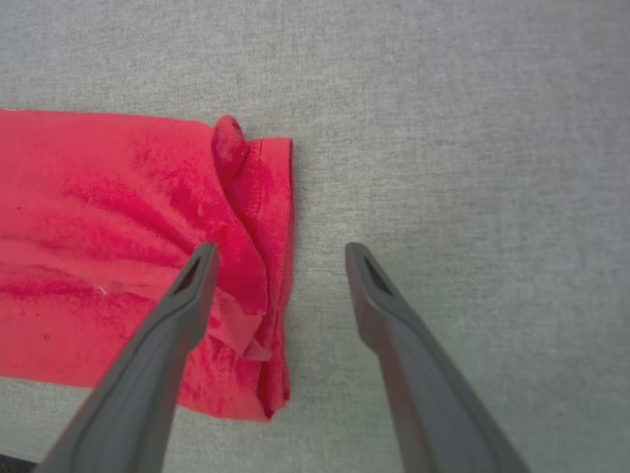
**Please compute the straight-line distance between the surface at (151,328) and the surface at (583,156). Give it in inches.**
6.7 inches

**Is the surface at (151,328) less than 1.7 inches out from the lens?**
no

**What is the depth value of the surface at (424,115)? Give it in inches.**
5.6 inches

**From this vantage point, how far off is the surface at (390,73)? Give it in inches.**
5.7 inches

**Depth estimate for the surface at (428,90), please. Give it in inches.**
5.6 inches

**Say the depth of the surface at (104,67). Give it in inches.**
6.2 inches

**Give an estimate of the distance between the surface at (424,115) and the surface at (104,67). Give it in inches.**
6.5 inches

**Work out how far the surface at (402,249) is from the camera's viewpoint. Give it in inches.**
5.4 inches

